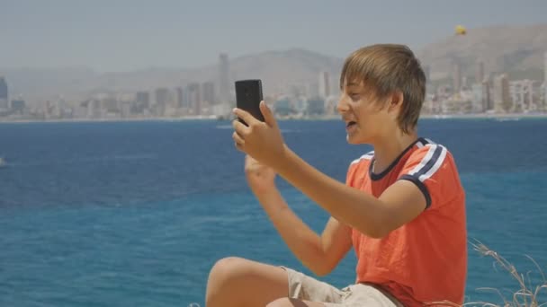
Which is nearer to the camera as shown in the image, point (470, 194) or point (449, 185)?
point (449, 185)

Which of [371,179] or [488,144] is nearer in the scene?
[371,179]

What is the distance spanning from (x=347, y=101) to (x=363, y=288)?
53cm

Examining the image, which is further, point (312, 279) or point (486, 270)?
point (486, 270)

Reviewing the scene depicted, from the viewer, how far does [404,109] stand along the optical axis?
84.8 inches

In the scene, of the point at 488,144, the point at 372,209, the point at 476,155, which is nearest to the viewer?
the point at 372,209

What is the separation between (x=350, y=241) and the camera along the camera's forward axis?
2463 millimetres

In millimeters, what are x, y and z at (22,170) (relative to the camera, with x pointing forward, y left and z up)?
(50188, 16344, -1082)

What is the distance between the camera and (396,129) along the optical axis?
219cm

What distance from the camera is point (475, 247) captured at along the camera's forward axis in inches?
111

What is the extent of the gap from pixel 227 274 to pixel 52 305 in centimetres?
1045

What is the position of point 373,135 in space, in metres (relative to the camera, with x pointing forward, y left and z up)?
(2.16, -0.28, 0.05)

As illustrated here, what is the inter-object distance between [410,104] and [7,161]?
63737 millimetres

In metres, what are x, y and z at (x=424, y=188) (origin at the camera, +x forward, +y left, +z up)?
(2.00, -0.39, -0.09)

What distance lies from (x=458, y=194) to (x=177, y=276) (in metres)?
11.8

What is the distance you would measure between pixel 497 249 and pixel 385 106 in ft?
43.3

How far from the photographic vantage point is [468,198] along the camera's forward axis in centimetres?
2311

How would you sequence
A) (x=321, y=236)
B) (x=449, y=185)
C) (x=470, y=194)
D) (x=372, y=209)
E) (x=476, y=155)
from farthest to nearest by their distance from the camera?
(x=476, y=155) > (x=470, y=194) > (x=321, y=236) > (x=449, y=185) > (x=372, y=209)

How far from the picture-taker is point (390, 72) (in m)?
2.08

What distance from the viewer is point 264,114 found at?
170cm

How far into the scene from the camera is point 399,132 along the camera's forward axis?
2.20 m

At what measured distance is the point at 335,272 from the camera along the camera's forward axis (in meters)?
12.8

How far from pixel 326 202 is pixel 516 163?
133 feet
